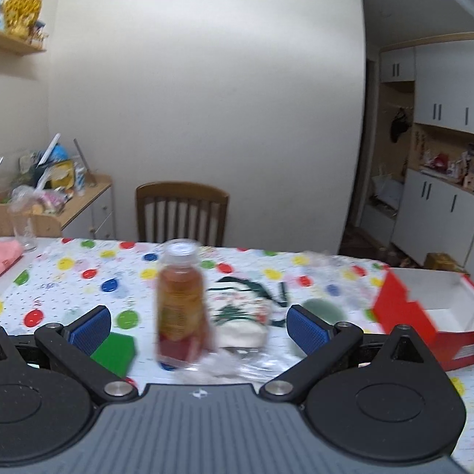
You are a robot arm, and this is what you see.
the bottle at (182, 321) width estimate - 2 inches
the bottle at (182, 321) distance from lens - 13 inches
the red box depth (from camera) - 15 inches
